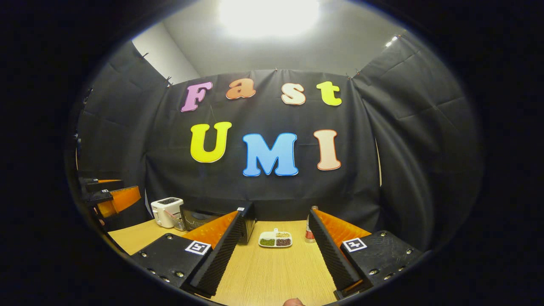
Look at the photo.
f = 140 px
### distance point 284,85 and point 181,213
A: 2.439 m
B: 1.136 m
B: 1.136 m

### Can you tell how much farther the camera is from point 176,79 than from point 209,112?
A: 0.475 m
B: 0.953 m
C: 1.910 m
A: 0.475 m

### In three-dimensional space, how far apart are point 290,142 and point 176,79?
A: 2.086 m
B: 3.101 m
A: 2.086 m

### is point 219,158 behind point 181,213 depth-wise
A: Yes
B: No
A: Yes

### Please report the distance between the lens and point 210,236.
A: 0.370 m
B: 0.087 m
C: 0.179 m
B: 0.087 m

